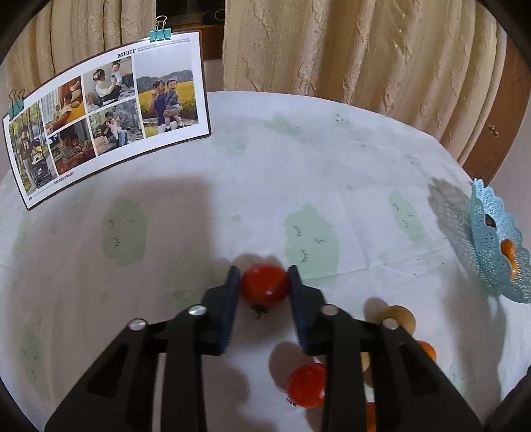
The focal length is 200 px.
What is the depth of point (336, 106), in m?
0.318
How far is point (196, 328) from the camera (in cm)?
6.8
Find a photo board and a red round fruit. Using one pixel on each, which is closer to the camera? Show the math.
Photo board: at (106, 116), depth ~ 15.9 cm
Red round fruit: at (265, 285), depth ~ 11.0 cm
Compare the depths: 11.0 < 15.9
Answer: red round fruit
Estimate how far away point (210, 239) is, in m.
0.148
